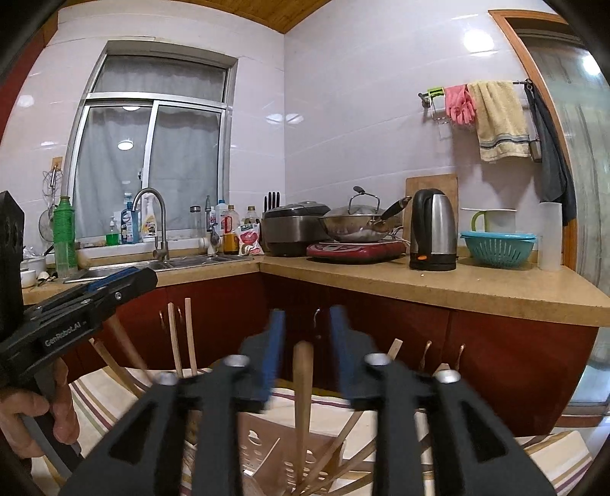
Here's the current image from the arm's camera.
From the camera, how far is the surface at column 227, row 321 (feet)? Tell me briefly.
About 2.8 feet.
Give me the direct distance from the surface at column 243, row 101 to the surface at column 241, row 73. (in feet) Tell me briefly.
Around 0.9 feet.
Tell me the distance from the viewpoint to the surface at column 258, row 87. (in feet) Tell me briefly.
Depth: 4.7 feet.
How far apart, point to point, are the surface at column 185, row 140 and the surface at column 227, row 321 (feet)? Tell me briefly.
Straight line: 4.2 feet.
